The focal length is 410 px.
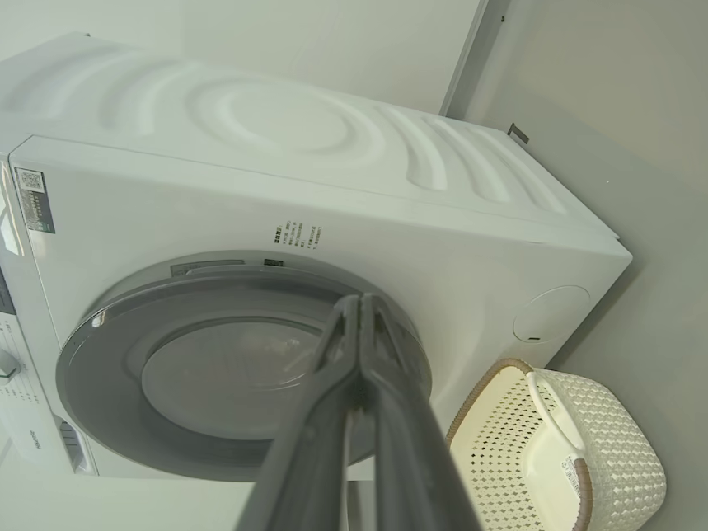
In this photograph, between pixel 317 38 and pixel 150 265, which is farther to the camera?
pixel 317 38

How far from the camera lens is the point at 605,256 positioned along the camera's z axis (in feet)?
1.624

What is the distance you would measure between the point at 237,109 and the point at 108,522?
1.180 m

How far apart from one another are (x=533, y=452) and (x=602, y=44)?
672 millimetres

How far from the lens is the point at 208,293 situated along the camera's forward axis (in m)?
0.414

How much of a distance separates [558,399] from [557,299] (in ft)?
0.424

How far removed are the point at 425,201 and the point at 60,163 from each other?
14.08 inches

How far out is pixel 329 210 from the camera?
406 mm

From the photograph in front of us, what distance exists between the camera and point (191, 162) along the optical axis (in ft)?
1.315

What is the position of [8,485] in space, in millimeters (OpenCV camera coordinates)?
(-936, 596, 1101)

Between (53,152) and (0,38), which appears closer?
(53,152)

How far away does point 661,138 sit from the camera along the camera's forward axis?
1.673 ft

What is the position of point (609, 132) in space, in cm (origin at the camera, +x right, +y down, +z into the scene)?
(38.7, -20.1, 59.8)

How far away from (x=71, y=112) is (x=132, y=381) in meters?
0.324

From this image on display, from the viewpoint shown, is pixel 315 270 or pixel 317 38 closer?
pixel 315 270

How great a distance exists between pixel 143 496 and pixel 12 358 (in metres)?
0.789

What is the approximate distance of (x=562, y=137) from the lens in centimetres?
69.9

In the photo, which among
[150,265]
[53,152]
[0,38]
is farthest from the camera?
[0,38]

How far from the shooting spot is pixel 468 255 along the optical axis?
0.462 meters

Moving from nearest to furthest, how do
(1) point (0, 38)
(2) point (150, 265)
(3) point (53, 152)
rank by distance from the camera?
(3) point (53, 152) → (2) point (150, 265) → (1) point (0, 38)

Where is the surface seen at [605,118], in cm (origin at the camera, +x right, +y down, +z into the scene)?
(38.7, -22.7, 60.8)

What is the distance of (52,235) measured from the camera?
1.278 ft

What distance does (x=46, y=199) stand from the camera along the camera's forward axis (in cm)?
36.7
